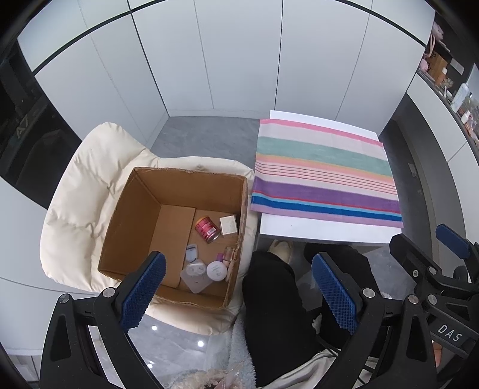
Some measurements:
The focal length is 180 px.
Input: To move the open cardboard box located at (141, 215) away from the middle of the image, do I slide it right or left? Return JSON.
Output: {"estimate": "left"}
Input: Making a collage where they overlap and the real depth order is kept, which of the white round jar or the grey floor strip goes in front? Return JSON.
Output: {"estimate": "the white round jar"}
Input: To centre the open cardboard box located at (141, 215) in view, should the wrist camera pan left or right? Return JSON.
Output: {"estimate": "left"}
